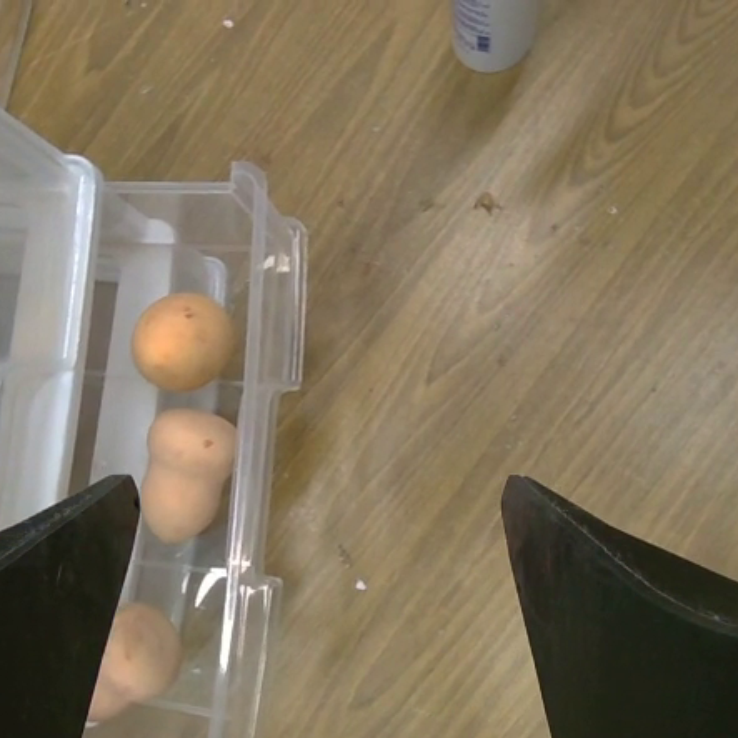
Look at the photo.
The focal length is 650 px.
The gripper tips — how far from the white bottle located at (492, 29)? Use a full sentence.
Answer:
The straight-line distance between the gripper tips and the white bottle located at (492, 29) is 271 mm.
